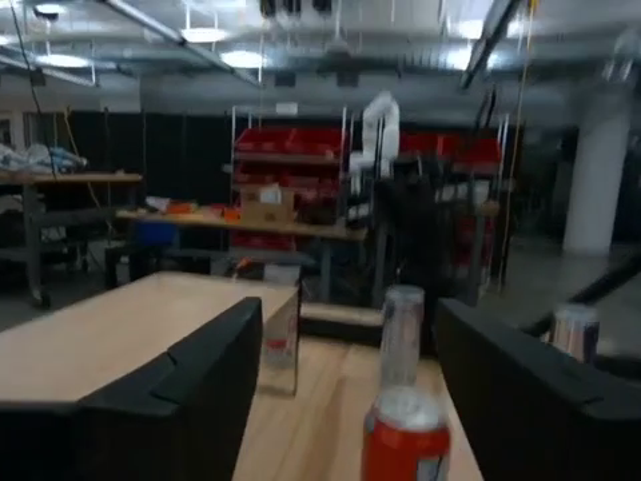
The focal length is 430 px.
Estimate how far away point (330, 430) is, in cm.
50.1
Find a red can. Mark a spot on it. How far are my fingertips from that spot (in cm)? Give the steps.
Where the fingertips would meet: at (352, 320), depth: about 11.0 cm
Red can: at (406, 428), depth: about 30.5 cm
Forward = object depth - fingertip depth = 30.5 - 11.0 = 19.5 cm
Right of the fingertips: about 5.7 cm
Down from the fingertips: about 11.1 cm
Total distance = sqrt(forward^2 + right^2 + down^2) = sqrt(19.5^2 + 5.7^2 + 11.1^2) = 23.2 cm
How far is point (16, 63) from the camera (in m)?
4.541
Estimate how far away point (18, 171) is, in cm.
315.6
